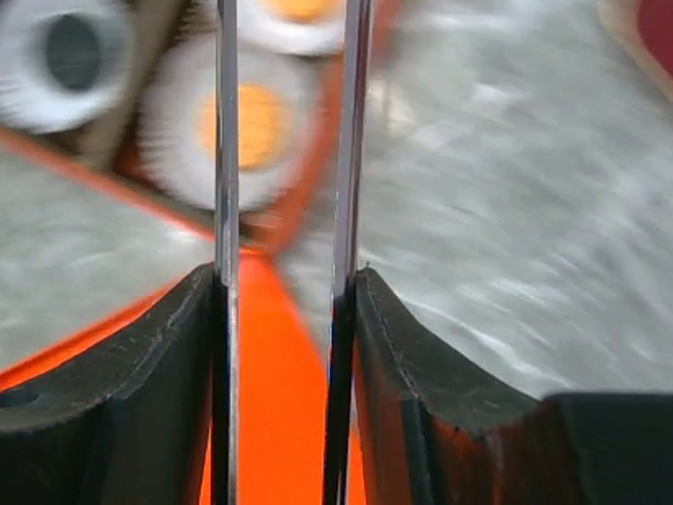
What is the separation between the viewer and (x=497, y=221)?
35.9 centimetres

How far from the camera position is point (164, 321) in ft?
0.351

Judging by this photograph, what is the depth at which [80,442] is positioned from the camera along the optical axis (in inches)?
2.41

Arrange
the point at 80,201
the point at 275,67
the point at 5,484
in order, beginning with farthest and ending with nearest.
the point at 80,201 → the point at 275,67 → the point at 5,484

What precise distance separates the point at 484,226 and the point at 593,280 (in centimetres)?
6.5

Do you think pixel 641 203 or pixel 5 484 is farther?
pixel 641 203

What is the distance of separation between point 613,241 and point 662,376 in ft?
0.254

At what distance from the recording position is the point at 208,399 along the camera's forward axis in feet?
0.427

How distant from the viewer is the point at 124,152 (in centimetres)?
34.5

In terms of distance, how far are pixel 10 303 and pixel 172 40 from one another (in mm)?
190

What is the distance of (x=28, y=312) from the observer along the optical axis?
388 mm

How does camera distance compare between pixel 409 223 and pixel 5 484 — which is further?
pixel 409 223

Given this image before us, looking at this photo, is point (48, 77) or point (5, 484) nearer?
point (5, 484)

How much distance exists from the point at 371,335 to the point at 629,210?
0.293 meters

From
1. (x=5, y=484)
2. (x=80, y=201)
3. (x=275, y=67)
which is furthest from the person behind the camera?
(x=80, y=201)

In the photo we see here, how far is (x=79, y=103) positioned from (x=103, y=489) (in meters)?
0.335

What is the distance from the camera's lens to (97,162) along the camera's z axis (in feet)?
1.081

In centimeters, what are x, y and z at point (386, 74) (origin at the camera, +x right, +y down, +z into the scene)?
(2.8, -10.1, 35.7)

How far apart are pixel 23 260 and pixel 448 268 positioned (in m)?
0.255

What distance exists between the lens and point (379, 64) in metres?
0.357

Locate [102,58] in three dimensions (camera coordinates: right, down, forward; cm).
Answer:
(-13.4, -11.1, 35.2)

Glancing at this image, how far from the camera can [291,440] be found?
378 millimetres

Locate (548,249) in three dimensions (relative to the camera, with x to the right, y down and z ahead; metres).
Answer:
(0.116, -0.002, 0.358)
